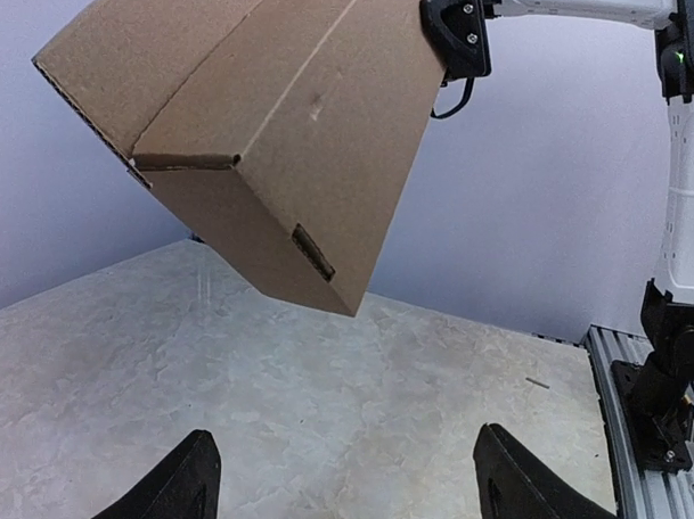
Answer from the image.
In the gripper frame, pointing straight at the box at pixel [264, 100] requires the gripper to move up.
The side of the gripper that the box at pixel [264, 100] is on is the left.
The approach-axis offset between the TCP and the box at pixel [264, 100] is 1.9 inches.
